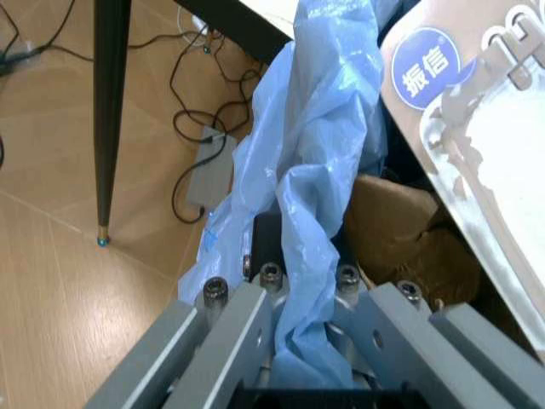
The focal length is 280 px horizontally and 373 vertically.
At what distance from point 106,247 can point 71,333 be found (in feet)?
0.640

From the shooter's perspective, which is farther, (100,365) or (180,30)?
(180,30)

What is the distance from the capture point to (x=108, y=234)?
2.822 ft

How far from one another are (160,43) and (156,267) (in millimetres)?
736

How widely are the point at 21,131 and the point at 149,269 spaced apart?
520mm

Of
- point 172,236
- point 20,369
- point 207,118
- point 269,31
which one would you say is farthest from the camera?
point 207,118

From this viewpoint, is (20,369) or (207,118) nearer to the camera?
(20,369)

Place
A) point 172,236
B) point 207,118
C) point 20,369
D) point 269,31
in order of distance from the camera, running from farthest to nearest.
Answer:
point 207,118 → point 172,236 → point 20,369 → point 269,31

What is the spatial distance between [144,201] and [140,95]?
33.8 cm

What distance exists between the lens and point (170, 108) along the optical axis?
108.7 cm

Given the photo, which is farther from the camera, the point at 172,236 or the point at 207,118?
the point at 207,118

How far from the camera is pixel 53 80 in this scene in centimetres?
95.9

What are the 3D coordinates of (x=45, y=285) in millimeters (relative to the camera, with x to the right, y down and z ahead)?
(-623, 164, 760)

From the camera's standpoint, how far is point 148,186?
3.128ft

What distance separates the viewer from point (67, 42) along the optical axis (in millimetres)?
1026

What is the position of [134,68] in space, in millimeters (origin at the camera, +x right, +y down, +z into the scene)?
(-538, -405, 1089)

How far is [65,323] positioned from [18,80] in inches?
25.22

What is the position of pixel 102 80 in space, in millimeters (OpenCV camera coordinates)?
(-281, -156, 459)

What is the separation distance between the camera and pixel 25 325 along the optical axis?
717mm

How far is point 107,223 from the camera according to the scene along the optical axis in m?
0.776

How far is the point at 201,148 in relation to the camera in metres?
1.030

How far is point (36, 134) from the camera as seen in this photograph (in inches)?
34.74

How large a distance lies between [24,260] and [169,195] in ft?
1.347
